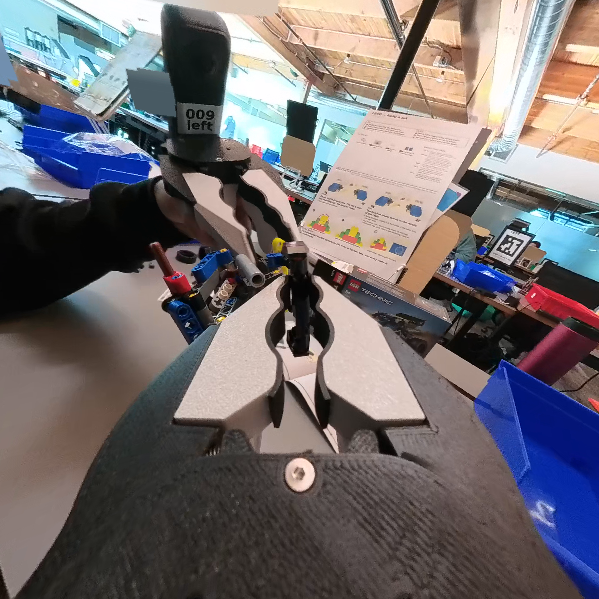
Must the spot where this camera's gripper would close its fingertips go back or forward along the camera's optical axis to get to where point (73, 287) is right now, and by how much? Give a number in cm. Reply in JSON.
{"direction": "forward", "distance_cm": 16.0}

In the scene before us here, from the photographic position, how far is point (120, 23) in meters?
4.21

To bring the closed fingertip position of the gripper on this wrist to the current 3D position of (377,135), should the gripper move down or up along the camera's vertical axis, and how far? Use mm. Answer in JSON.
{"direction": "up", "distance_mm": 409}

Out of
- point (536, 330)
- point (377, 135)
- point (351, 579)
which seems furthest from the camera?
point (536, 330)

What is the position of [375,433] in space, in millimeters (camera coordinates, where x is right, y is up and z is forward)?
(19, -33, 62)

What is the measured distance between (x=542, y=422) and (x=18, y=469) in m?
0.72

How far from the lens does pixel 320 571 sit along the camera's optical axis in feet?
0.13

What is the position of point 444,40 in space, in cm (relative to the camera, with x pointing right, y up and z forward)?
(234.4, 417.7, 405.6)

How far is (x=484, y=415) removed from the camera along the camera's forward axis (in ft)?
1.39

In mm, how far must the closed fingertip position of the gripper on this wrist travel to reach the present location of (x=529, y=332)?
2000

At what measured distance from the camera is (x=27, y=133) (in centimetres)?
71.9

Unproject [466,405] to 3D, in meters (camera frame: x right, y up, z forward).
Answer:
(0.045, -0.028, 0.067)

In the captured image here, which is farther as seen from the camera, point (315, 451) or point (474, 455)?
point (315, 451)

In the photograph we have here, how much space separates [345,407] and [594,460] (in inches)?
25.67

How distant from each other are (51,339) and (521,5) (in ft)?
13.56

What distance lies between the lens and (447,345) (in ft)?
6.39

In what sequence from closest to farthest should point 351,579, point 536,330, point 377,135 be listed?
1. point 351,579
2. point 377,135
3. point 536,330

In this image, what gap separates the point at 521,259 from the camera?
4758 millimetres

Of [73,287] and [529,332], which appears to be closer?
[73,287]

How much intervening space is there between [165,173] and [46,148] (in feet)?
3.04

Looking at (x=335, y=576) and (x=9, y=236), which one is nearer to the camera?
(x=335, y=576)

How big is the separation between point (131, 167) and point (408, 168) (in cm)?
80.1

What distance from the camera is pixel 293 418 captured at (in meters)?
0.33

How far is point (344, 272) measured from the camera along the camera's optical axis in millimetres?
464

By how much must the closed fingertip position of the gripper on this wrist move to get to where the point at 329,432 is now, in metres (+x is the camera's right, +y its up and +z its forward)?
(0.039, -0.185, 0.170)

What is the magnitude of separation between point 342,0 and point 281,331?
606.4 centimetres

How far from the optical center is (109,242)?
0.28 meters
